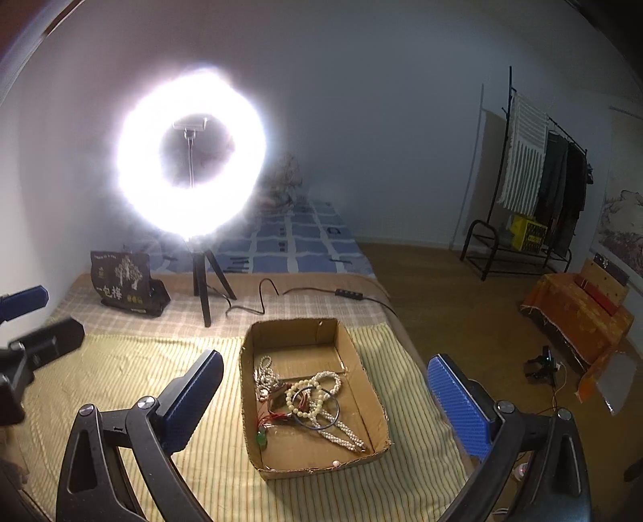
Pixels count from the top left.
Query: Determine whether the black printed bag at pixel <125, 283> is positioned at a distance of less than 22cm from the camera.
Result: Nope.
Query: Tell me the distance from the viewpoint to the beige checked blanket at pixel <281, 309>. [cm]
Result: 55.8cm.
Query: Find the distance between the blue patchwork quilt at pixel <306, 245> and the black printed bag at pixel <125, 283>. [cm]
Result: 65.3cm.
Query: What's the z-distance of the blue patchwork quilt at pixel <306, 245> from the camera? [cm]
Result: 94.2cm.
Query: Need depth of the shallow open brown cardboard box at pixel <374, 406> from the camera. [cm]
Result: 30.4cm.
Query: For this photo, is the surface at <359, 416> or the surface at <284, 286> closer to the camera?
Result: The surface at <359, 416>.
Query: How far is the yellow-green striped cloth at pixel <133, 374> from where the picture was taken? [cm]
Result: 33.2cm.
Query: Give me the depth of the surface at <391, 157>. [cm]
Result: 159.2cm.
